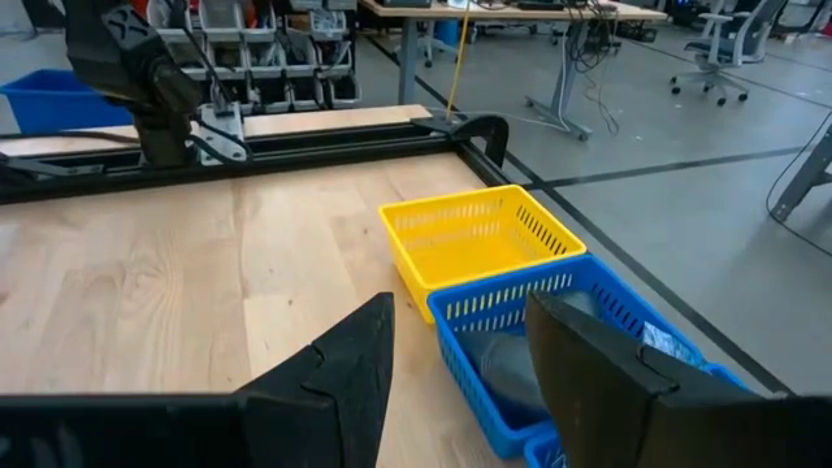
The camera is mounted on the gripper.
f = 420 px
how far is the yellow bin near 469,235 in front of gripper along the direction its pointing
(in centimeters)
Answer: ~30.9 cm
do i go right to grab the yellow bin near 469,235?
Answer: Yes
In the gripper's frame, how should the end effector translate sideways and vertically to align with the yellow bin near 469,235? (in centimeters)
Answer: Right by 4.2 cm; down by 9.5 cm
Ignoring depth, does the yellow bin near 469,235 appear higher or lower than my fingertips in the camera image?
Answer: Higher
